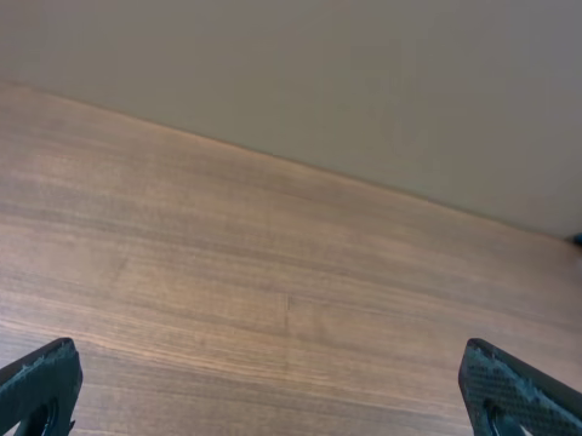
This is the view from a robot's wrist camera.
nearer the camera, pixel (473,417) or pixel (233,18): pixel (473,417)
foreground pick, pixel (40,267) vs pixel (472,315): pixel (40,267)
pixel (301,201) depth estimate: 55.3 cm
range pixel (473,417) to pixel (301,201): 46.7 cm
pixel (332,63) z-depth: 53.1 cm
